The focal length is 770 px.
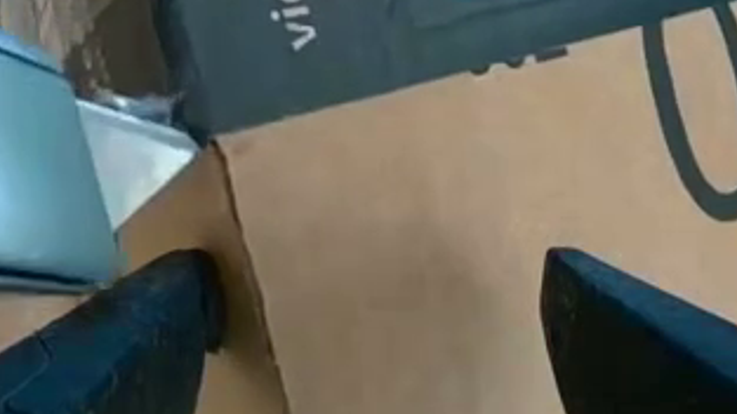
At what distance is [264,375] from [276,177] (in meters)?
0.026

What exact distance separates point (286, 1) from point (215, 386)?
5.6 cm

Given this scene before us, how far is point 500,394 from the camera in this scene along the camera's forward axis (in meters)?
0.122

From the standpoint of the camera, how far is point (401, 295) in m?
0.112

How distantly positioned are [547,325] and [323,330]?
0.098ft

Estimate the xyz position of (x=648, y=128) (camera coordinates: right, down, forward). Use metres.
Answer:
(0.052, -0.015, 0.148)

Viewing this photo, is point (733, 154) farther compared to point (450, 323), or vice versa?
point (733, 154)

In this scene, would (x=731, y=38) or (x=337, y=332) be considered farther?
(x=731, y=38)

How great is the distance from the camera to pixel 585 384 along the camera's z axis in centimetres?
9.5

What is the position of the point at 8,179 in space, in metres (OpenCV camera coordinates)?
(-0.034, -0.002, 0.068)

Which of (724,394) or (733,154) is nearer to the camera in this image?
(724,394)

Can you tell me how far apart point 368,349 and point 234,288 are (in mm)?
21

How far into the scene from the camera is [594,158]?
13.9 cm

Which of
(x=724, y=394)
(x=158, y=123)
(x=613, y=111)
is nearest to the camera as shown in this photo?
(x=724, y=394)

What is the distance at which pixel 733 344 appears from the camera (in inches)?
3.08

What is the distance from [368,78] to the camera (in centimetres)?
11.1

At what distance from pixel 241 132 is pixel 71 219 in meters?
0.029

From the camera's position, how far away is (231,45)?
9.9 cm

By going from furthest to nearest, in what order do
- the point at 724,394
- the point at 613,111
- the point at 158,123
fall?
the point at 613,111
the point at 158,123
the point at 724,394

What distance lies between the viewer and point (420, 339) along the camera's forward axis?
4.46 inches

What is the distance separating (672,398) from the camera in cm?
7.7

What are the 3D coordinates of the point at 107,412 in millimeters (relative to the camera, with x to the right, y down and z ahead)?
(-24, 19, 68)

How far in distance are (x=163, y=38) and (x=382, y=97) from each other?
0.034m
